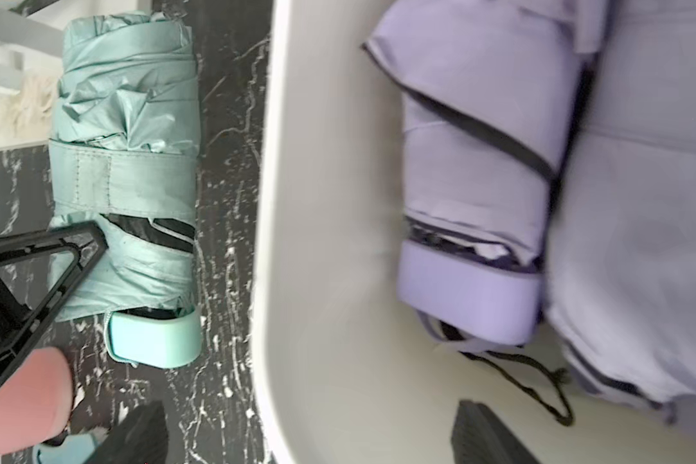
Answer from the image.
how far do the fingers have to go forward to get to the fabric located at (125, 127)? I'd say 13.9 centimetres.
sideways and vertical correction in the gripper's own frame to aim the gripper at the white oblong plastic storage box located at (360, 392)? It's 1.7 centimetres right and 4.3 centimetres down in the gripper's frame.
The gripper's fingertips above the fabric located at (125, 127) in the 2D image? No.
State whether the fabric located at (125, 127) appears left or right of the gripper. I'm going with left.
